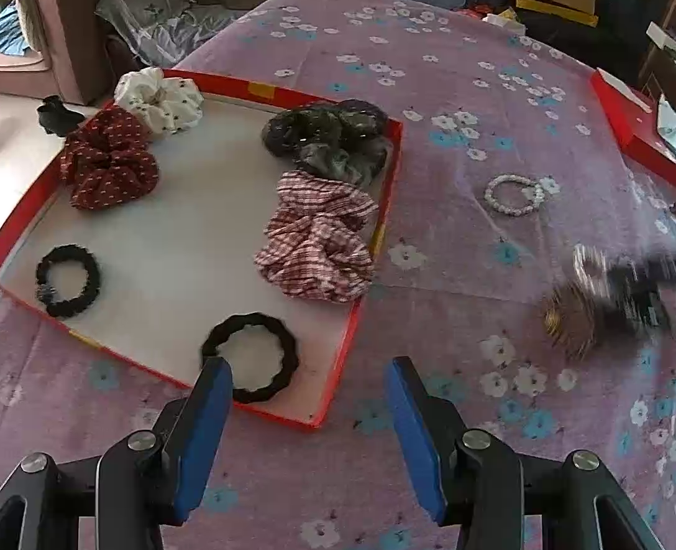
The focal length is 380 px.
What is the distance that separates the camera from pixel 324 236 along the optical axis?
8.88 inches

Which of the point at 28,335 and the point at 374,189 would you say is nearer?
the point at 28,335

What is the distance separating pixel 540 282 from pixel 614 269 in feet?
0.23

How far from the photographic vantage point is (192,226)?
0.842 feet

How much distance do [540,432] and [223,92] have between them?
395mm

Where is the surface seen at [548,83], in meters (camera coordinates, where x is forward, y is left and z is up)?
(0.489, -0.343, 0.300)

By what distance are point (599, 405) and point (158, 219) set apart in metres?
0.36

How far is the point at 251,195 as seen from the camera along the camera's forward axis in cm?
28.0

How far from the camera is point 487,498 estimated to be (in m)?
0.06

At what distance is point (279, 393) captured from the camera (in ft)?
0.69

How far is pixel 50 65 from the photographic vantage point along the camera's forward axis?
124.4cm

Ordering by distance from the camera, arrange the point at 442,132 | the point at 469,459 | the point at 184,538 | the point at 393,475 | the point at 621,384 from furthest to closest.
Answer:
the point at 442,132 > the point at 621,384 > the point at 393,475 > the point at 184,538 > the point at 469,459

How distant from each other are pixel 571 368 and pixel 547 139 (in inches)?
11.35

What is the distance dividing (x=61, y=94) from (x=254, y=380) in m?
2.05

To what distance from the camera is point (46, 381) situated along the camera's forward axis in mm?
188

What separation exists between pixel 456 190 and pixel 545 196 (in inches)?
4.20

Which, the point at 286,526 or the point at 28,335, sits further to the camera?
the point at 28,335

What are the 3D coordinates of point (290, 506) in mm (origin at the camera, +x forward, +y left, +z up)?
(182, 24, -128)

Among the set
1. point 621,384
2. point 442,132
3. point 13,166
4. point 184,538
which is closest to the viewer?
point 184,538

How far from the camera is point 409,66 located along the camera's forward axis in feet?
1.43

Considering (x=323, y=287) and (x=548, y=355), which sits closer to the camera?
(x=323, y=287)

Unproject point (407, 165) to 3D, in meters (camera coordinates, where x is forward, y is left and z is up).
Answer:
(0.332, -0.063, 0.098)

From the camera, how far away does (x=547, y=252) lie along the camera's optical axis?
0.30 metres
